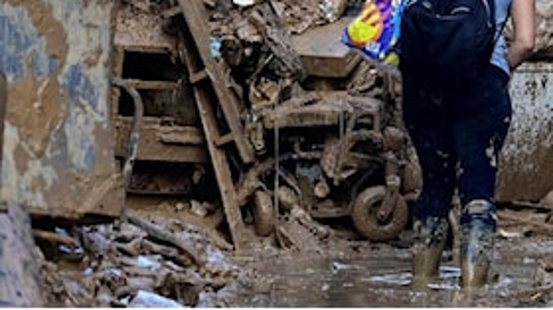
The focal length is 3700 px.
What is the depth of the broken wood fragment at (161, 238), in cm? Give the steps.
Endpoints: (125, 214), (204, 262)
Physical span ≈ 39.4 cm
Apparent span = √((204 - 125)² + (262 - 214)²) = 92 px
Distance from the camera = focal length · physical span / apparent span = 3700 · 39.4 / 92 = 1584.6 cm
